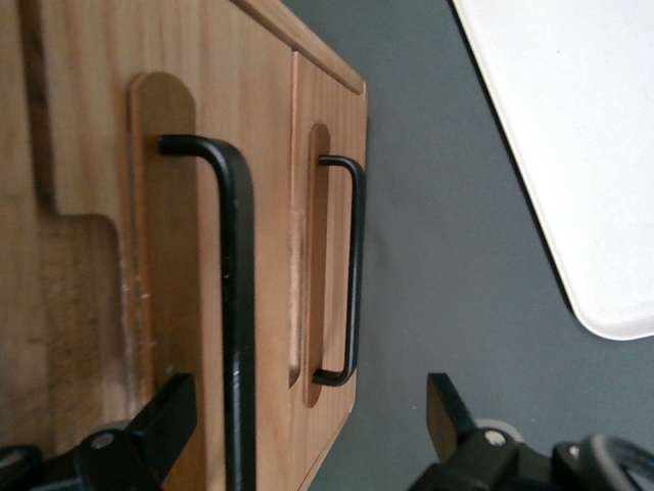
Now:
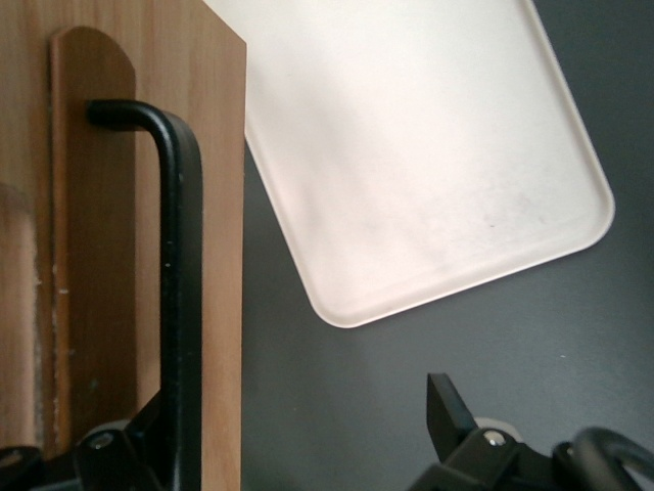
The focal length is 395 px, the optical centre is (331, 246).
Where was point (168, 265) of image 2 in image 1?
on the gripper
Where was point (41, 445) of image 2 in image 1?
on the gripper
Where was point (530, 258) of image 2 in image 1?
out of view
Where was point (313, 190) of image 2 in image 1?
[580, 184]
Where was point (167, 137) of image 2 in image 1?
moved
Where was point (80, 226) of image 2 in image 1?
moved
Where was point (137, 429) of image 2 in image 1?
on the gripper
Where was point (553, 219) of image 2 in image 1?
out of view
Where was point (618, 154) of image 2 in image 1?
out of view
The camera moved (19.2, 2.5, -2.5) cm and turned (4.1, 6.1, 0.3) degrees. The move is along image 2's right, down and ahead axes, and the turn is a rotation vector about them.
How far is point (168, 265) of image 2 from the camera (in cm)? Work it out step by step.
In image 1: it moves with the camera, so can't triangulate
Depth ≈ 10.7 cm
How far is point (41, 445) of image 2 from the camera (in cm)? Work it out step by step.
In image 1: it moves with the camera, so can't triangulate
Depth ≈ 10.8 cm
